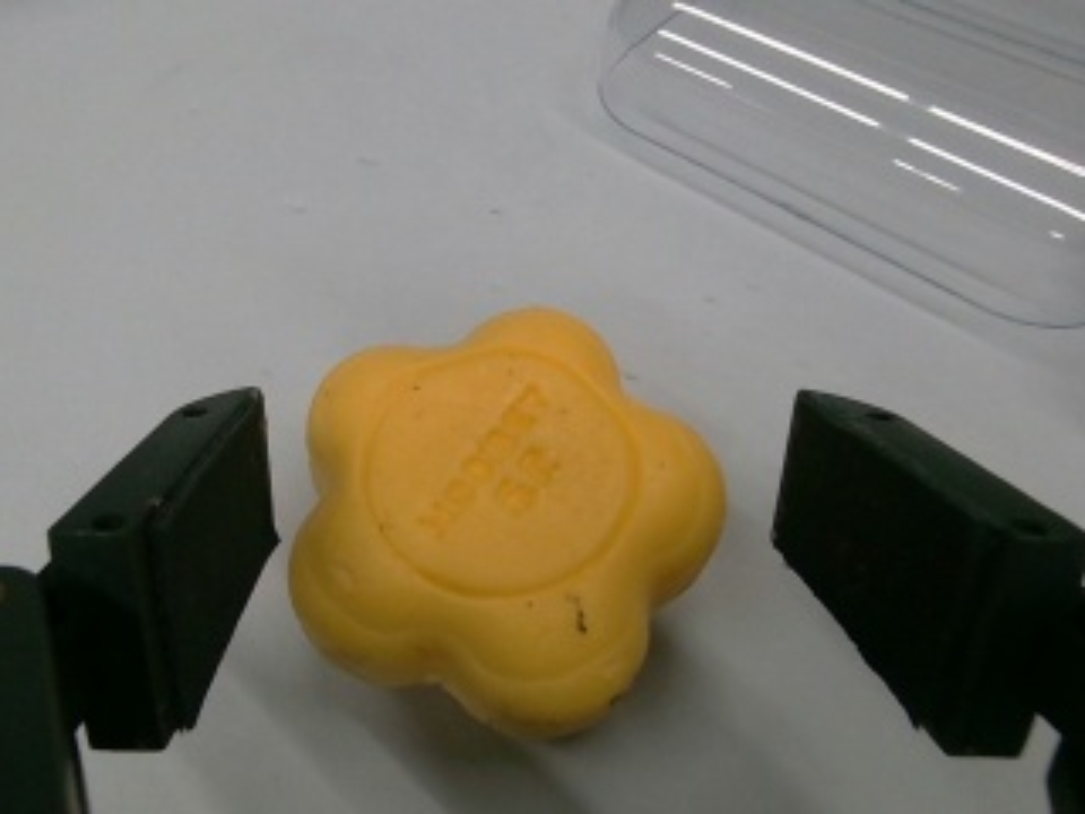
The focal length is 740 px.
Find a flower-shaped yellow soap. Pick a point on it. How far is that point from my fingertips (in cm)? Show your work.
Where the fingertips would meet: pixel (517, 463), depth: about 11.2 cm
Flower-shaped yellow soap: pixel (513, 510), depth: about 9.9 cm
Ahead = object depth - fingertip depth = 9.9 - 11.2 = -1.3 cm
Right of the fingertips: about -0.2 cm
Down from the fingertips: about 0.5 cm
Total distance = sqrt(ahead^2 + right^2 + down^2) = sqrt((-1.3)^2 + (-0.2)^2 + 0.5^2) = 1.4 cm
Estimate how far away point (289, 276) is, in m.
0.167
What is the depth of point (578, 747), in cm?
11.5
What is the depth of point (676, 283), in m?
0.161
